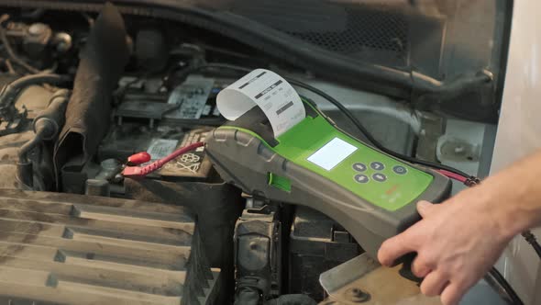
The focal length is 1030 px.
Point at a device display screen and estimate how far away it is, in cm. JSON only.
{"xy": [332, 153], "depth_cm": 106.9}
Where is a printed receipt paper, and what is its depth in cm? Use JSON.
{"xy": [264, 98], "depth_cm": 107.3}
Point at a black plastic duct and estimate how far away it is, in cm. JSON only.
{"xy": [93, 89], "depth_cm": 125.7}
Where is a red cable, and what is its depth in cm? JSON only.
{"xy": [158, 163], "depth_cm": 111.6}
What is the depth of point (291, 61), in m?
1.29
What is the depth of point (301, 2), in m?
1.28
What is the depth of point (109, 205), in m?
1.11
